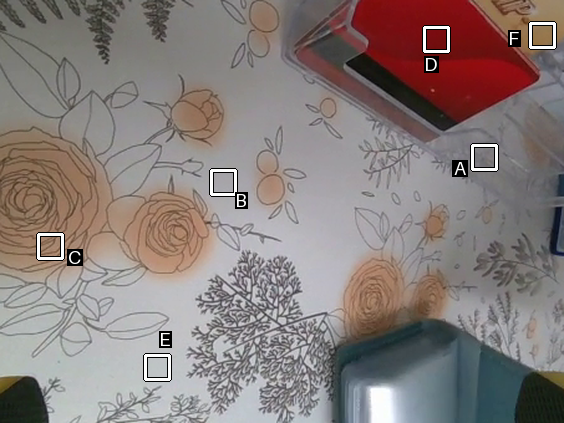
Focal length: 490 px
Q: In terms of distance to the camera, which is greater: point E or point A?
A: point A
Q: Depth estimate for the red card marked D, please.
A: 0.172 meters
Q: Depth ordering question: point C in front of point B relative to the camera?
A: yep
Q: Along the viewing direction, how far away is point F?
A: 0.191 meters
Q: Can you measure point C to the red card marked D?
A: 0.143 meters
